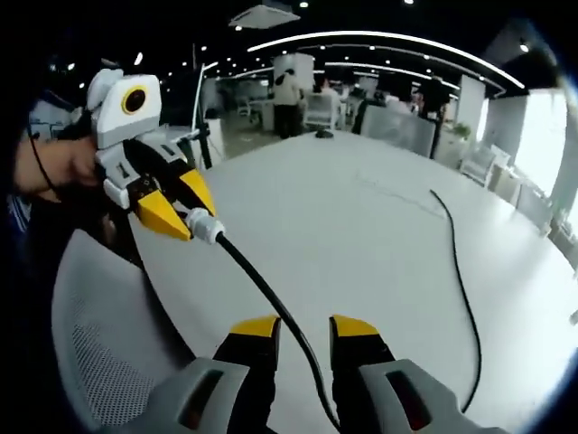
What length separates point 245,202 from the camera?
449 millimetres

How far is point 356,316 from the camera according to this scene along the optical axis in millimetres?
235

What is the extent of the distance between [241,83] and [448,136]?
499.5 centimetres

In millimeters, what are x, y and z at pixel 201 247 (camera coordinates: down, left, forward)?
(44, 182, 331)

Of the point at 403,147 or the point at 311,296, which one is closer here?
the point at 311,296

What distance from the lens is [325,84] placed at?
2280 mm

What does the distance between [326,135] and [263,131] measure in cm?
338.2

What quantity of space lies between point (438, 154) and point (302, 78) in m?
3.78

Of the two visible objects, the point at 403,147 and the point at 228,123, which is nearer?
the point at 403,147

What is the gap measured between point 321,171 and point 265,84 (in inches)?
204.21

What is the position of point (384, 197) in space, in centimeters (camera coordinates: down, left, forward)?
(-7.3, -23.6, 47.6)

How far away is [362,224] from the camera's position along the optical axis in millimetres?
388

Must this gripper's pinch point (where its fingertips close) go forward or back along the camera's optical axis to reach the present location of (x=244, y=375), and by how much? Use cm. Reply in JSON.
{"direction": "back", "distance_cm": 7.6}

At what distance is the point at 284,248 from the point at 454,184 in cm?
77.9

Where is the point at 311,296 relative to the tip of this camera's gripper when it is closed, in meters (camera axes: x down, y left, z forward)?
(0.042, -0.016, 0.138)

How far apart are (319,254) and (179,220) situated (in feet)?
0.81

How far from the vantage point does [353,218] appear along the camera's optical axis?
404 mm

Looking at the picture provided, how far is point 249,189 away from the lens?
496 millimetres

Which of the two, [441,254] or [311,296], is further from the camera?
[441,254]

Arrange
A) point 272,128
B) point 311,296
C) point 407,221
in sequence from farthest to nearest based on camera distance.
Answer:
point 272,128 > point 407,221 > point 311,296

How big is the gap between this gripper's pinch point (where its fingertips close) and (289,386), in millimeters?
131

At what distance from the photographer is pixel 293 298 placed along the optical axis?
0.850 ft

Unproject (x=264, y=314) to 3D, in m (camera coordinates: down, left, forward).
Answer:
(0.123, 0.045, 0.239)

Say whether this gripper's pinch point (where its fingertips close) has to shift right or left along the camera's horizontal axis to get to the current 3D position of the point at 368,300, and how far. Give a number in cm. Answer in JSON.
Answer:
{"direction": "right", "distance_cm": 10.1}

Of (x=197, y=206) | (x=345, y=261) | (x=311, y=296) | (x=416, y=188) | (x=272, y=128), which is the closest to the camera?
(x=197, y=206)

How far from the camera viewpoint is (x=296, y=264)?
30.9 cm

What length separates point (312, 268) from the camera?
0.30 metres
